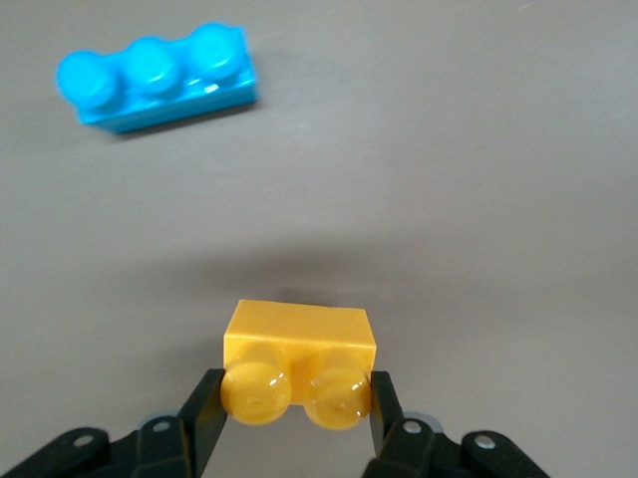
From where this photo was taken, how far away is the spot at column 356, row 406?
=> 14.5 cm, roughly.
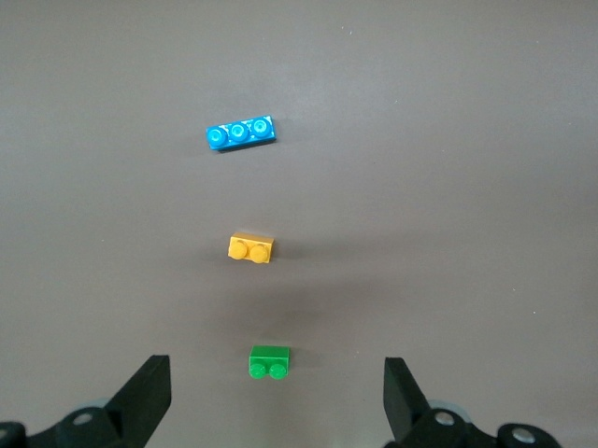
From where this photo was taken, how far away is the spot at column 373, row 317?
=> 60.7 cm, roughly.
